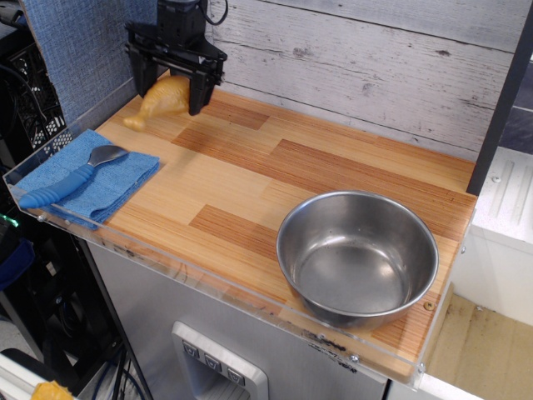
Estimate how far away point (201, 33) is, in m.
0.479
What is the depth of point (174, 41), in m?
0.453
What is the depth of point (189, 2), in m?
0.425
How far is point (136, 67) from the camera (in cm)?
48.3
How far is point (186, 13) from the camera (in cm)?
43.4
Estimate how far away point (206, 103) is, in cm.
50.8
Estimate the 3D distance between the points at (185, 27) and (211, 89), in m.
0.070
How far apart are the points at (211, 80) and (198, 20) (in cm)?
5.4
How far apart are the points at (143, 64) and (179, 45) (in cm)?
4.9
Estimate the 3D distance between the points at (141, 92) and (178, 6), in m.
0.108
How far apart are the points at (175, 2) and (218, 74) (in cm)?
7.5
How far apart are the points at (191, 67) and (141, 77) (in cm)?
5.5
